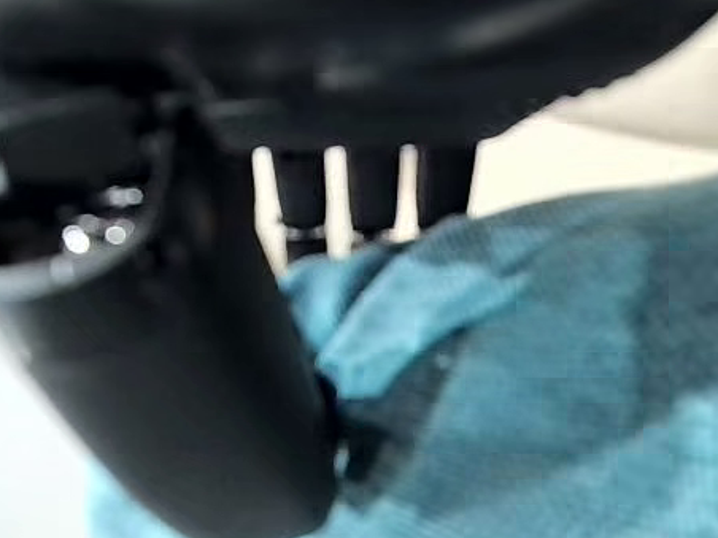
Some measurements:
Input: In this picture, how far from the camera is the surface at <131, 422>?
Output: Approximately 64 mm.
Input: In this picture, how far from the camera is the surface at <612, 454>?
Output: Approximately 79 mm.
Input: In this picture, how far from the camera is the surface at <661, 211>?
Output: Approximately 93 mm.
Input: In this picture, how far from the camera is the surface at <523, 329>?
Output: Approximately 90 mm.
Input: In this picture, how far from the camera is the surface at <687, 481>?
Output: Approximately 73 mm.
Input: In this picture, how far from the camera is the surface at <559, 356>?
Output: Approximately 87 mm.
